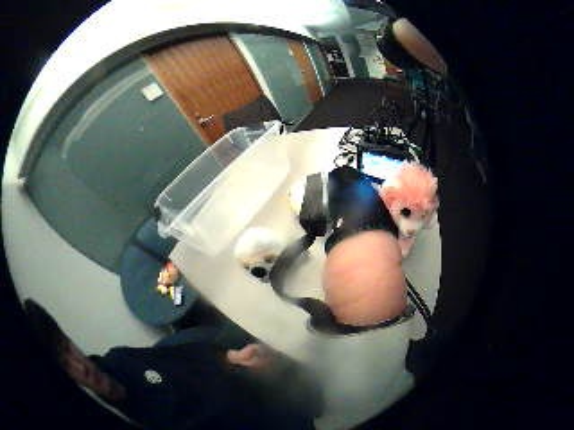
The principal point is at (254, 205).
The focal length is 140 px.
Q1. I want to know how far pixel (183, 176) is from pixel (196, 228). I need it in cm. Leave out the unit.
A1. 26.6

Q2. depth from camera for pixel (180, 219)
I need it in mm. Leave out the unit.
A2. 275

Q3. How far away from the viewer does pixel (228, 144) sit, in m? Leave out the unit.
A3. 0.547

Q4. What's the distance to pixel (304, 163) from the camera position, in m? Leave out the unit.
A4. 0.492

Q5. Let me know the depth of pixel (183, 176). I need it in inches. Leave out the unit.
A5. 19.1

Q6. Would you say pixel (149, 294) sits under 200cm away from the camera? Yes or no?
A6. Yes.

